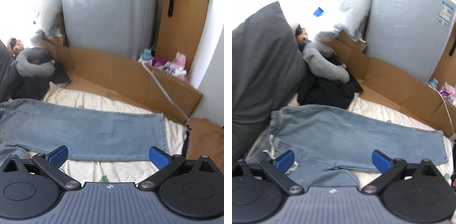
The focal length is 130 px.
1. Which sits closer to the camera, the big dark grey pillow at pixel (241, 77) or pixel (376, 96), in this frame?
the big dark grey pillow at pixel (241, 77)
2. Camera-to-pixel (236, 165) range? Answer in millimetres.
65 mm
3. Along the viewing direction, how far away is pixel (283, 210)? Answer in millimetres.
38 mm
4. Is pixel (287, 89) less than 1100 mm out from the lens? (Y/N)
Y
